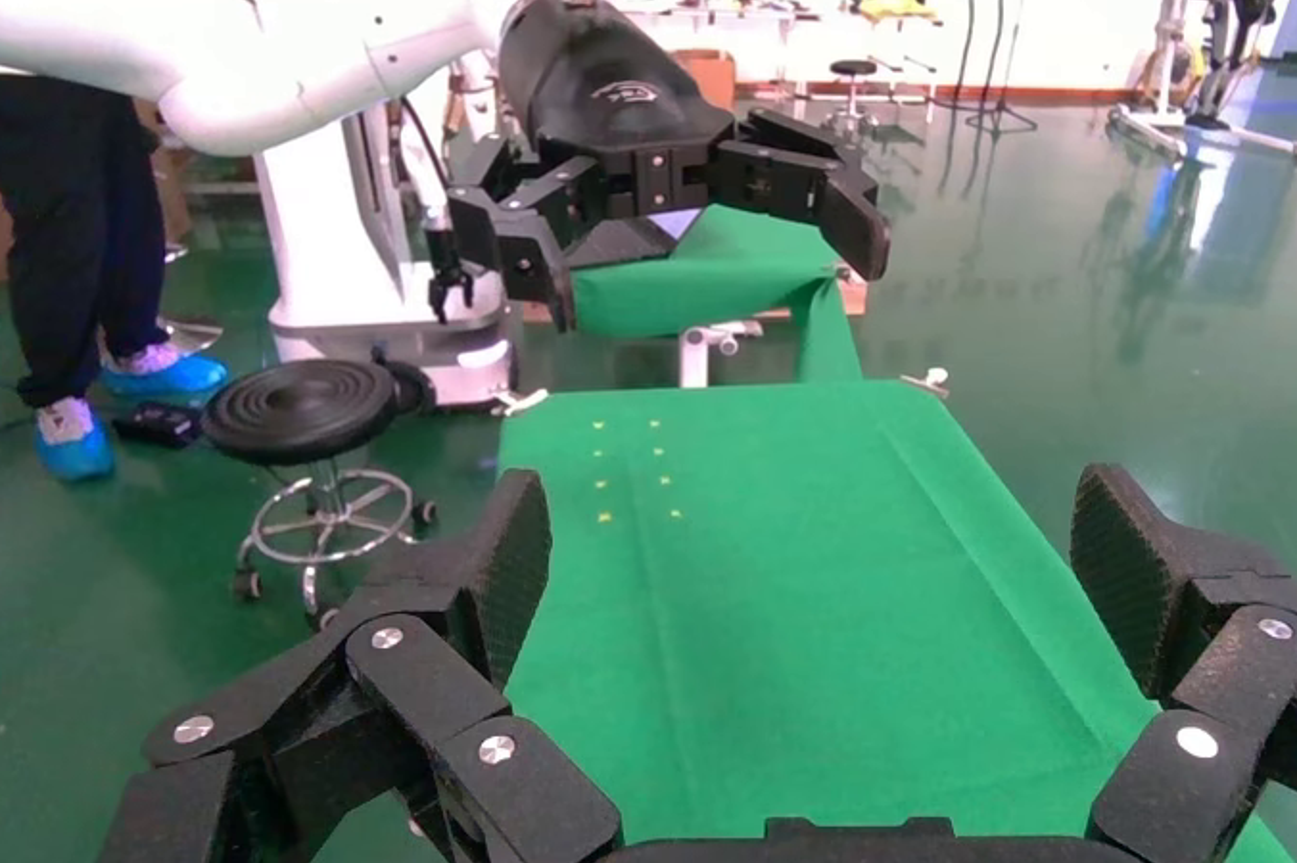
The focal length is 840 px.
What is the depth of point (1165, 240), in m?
3.170
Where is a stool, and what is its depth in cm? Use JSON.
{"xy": [306, 411], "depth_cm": 133.9}
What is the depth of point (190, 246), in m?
2.842
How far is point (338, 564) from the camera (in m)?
1.465
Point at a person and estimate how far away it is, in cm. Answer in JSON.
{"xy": [58, 223], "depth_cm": 158.6}
